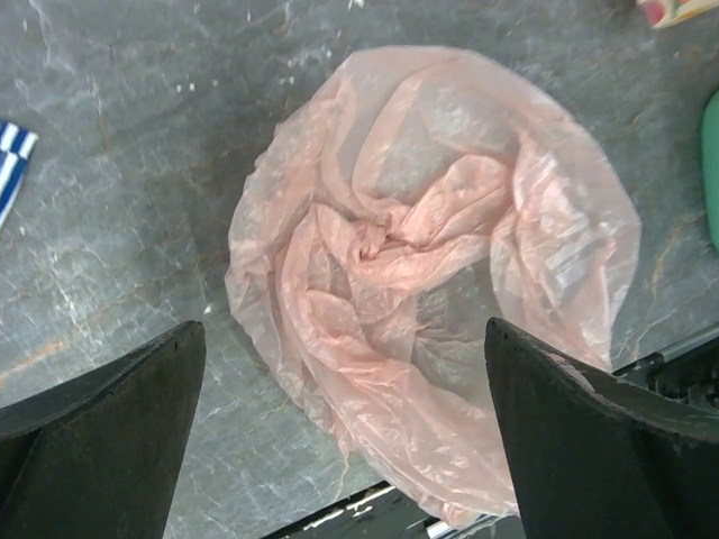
How far away does the point at [507, 331] sit from the point where this was shot, in cm? Roughly is fine. Answer in JSON.
Answer:
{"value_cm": 13}
How far away does the point at [28, 451] sit from the point where this was shot, in cm? Roughly is fine. Answer in JSON.
Answer:
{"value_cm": 7}
How far away does the point at [592, 274] sit from the point where this was shot, in cm? Roughly is fine. Answer in JSON.
Answer:
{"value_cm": 31}
